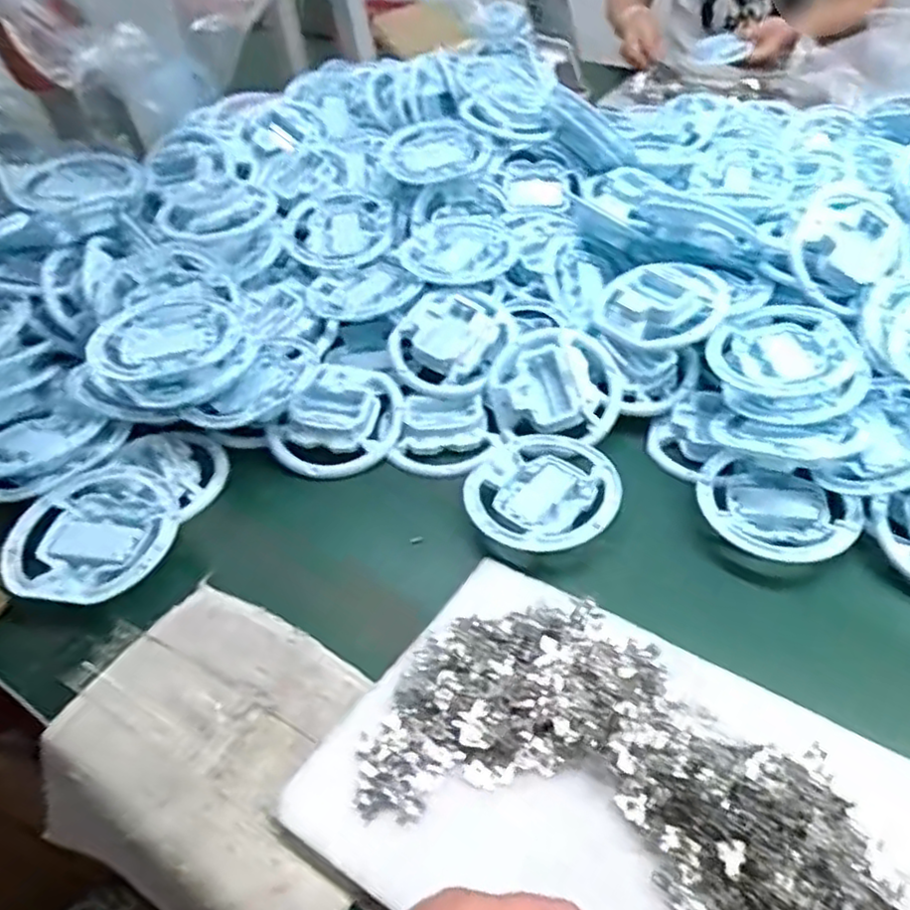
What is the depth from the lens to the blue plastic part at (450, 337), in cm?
57.2
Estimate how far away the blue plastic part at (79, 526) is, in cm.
46.4
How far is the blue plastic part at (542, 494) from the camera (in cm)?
48.5
